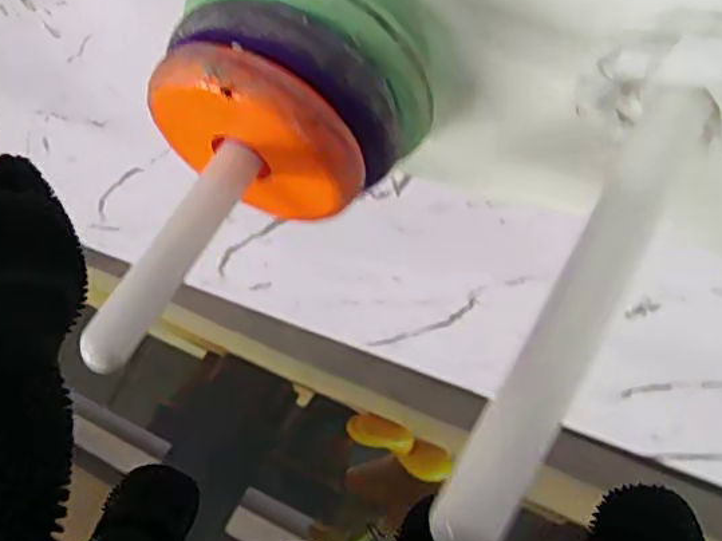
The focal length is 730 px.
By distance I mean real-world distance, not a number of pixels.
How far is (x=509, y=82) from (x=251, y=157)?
2.08 inches

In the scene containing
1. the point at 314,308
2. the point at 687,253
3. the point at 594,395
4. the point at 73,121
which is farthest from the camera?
the point at 314,308

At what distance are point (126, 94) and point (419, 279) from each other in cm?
14.8

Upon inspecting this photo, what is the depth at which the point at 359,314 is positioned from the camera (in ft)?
1.22

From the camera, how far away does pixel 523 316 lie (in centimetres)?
30.2

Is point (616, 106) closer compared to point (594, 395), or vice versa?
point (616, 106)

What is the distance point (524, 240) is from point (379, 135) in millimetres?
125

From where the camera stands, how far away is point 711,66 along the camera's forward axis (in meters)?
0.13

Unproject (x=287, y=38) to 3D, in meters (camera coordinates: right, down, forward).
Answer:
(-0.014, -0.042, 0.137)

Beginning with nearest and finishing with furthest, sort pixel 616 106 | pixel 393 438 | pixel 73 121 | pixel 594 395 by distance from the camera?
pixel 616 106 → pixel 594 395 → pixel 73 121 → pixel 393 438

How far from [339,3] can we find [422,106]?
0.03 meters

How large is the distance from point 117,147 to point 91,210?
10.8 centimetres

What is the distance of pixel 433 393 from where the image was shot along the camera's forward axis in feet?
2.09

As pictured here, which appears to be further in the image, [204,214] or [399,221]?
[399,221]

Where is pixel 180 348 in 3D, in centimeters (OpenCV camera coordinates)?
(-18.3, 7.9, 71.8)

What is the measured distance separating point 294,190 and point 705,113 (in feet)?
0.24

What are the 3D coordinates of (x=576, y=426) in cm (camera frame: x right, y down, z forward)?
(9.6, 7.3, 36.0)

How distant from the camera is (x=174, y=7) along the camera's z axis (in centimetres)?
24.6

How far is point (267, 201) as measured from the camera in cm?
16.9

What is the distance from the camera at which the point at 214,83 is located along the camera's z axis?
5.62 inches

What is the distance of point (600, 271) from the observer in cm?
12.2

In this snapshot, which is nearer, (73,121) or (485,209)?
(485,209)

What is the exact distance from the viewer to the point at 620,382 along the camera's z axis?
0.31 m
